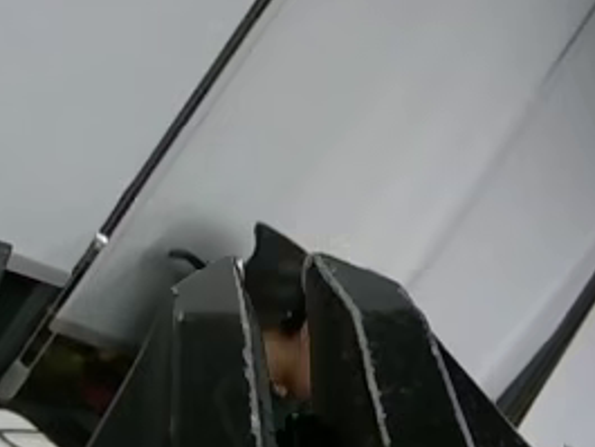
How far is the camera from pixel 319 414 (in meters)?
0.077

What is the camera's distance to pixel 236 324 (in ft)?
0.235

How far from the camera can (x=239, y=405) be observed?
0.208ft

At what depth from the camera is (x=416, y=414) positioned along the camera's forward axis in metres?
0.066

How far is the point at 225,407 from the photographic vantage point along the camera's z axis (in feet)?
0.207
